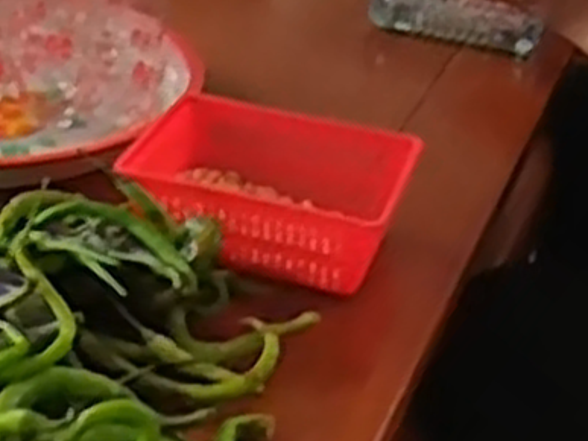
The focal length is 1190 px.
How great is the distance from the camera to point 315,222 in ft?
2.122

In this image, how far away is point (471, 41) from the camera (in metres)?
1.040

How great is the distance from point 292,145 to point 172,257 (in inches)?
6.28

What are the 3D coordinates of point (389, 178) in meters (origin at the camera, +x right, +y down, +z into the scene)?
(0.057, -0.025, 0.722)

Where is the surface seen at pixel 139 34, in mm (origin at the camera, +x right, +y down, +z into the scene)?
(-113, -135, 864)

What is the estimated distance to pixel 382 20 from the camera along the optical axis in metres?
1.033

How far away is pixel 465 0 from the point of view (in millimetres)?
1025

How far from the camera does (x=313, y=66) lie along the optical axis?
115.7 centimetres

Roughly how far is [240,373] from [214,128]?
208 millimetres

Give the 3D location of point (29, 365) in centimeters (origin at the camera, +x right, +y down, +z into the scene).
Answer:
(-11.6, 6.4, 51.8)

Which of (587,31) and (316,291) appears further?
(587,31)

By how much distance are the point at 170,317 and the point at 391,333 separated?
12.6cm

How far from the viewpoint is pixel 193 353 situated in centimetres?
60.7

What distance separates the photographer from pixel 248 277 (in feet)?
2.236

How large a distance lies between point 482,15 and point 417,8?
56 mm

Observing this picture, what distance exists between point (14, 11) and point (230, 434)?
44.7cm

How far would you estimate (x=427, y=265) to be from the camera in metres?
0.738

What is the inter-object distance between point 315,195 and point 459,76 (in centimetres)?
26.6

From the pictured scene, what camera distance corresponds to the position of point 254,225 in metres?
0.665
